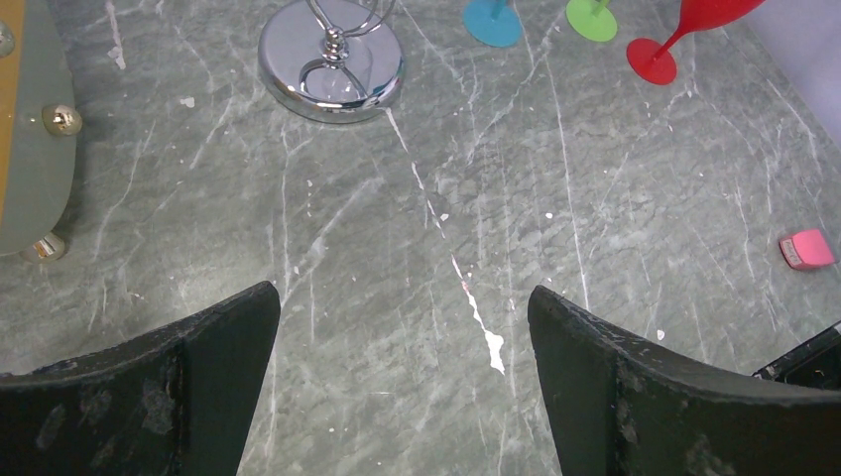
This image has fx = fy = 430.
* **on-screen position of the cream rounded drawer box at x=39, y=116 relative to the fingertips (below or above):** above
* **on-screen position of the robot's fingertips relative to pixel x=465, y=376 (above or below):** above
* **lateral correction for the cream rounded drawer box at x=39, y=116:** left
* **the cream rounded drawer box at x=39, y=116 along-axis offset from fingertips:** 0.163 m
